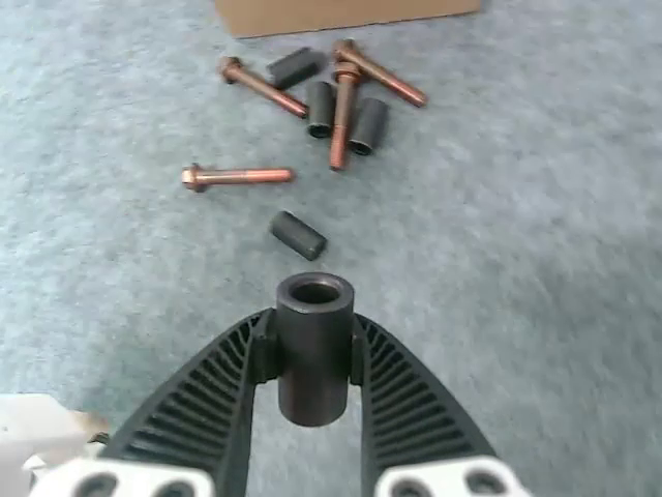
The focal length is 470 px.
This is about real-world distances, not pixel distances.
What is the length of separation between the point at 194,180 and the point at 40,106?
168 mm

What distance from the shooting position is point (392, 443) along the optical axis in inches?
3.44

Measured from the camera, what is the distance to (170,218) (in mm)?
327

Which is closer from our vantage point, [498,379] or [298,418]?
[298,418]

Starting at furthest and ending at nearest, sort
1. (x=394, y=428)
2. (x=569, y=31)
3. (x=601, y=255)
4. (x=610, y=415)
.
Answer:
(x=569, y=31) > (x=601, y=255) > (x=610, y=415) > (x=394, y=428)

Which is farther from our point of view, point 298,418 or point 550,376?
point 550,376

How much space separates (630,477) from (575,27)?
278mm

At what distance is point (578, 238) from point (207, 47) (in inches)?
11.81

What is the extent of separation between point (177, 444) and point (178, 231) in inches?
10.16

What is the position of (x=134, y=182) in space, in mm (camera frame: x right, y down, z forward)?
(-149, -48, 340)

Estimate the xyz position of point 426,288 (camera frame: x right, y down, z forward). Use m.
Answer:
(0.052, 0.024, 0.285)

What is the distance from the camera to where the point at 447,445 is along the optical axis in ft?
0.277

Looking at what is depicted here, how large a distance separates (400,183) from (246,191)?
0.348 ft

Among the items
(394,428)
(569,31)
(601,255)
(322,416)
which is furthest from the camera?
(569,31)

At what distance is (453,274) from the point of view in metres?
0.284

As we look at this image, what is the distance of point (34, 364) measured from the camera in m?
0.311

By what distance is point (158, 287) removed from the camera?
313 millimetres

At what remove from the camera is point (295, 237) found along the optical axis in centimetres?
29.2

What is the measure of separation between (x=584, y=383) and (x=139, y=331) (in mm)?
271

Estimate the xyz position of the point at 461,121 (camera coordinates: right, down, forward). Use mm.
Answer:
(81, -85, 311)

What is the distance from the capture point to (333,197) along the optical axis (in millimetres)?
311

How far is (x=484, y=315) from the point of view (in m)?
0.275

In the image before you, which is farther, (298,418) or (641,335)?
(641,335)
